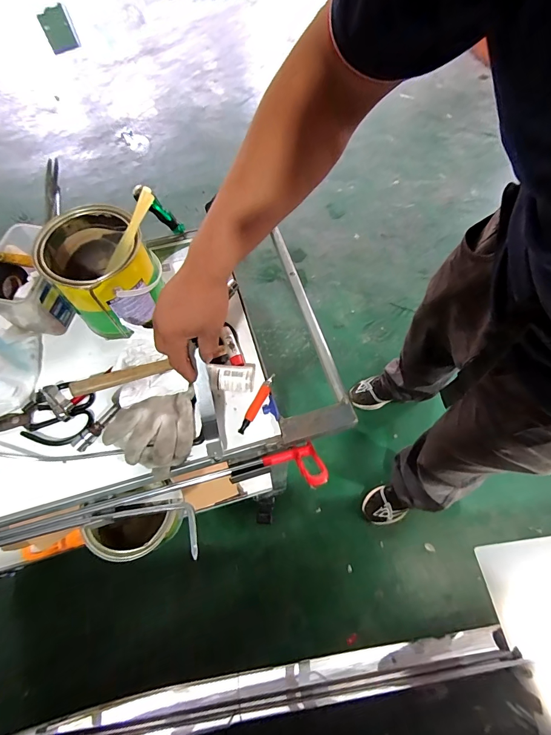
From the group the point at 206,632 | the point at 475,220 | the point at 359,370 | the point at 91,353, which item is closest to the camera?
the point at 91,353

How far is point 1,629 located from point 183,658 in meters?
0.632

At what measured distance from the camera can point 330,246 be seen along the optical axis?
1561mm

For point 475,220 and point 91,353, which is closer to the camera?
point 91,353

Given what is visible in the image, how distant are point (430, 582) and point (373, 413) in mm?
523

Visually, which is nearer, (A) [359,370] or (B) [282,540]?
(B) [282,540]

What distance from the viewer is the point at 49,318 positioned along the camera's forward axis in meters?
0.611

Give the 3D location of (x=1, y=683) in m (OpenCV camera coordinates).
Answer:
(-0.759, 0.877, 0.981)

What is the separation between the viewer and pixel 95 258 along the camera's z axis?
65.1cm

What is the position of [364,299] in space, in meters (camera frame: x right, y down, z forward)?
(0.368, -0.282, 1.467)

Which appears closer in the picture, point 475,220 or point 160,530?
point 160,530

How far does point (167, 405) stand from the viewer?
0.551 meters

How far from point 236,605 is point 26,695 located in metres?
0.653

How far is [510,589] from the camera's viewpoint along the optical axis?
28.24 inches

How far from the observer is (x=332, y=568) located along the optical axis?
1045 millimetres

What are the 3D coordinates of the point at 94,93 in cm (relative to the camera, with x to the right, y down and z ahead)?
(-104.1, -157.8, 203.9)

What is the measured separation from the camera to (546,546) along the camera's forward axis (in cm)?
74.7

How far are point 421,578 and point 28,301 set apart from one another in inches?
47.11

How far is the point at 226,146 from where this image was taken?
1.887 m

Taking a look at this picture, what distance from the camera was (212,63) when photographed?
217.9cm

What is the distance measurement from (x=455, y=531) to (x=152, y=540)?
38.31 inches

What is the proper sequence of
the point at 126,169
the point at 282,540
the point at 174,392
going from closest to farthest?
the point at 174,392, the point at 282,540, the point at 126,169

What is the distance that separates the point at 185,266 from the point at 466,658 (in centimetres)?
100.4
